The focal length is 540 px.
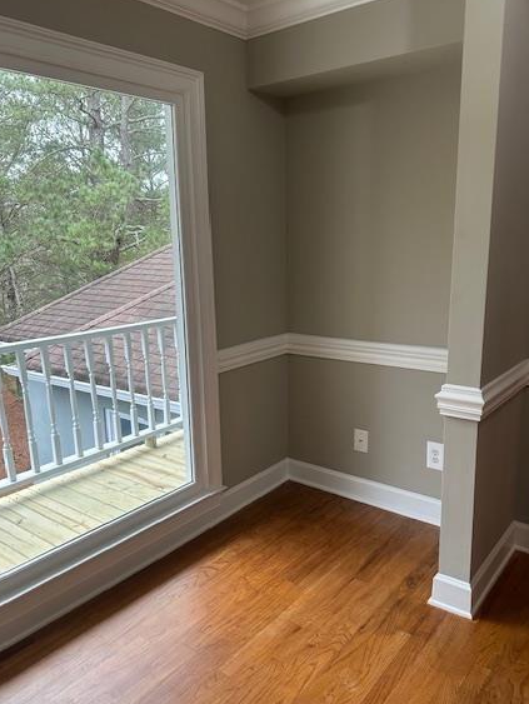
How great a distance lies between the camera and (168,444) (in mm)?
3490

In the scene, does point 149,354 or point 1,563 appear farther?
point 149,354

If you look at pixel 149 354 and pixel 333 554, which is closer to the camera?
pixel 333 554

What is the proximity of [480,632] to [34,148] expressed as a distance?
2.42 m

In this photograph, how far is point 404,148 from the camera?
2424 mm

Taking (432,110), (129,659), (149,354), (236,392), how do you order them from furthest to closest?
(149,354) > (236,392) > (432,110) > (129,659)

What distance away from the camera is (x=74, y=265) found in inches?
91.1

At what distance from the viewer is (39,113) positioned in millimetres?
2047

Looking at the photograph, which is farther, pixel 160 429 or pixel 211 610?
pixel 160 429

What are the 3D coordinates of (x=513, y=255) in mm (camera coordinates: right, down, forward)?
(894, -345, 1969)

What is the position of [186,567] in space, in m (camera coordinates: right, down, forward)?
(-0.34, 0.93, 2.33)

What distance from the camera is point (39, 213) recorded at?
218 centimetres

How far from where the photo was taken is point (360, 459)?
2844 mm

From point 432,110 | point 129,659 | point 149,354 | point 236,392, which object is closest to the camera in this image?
point 129,659

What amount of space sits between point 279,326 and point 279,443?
2.19ft

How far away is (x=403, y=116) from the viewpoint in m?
2.40

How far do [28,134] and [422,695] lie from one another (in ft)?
7.69

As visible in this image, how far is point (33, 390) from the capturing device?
2.88 metres

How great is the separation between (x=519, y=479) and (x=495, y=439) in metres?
0.45

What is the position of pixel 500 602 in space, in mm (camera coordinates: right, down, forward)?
(895, 948, 2045)

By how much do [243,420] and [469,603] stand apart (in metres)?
1.32

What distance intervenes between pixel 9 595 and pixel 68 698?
0.43 m

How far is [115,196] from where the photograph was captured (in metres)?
2.40
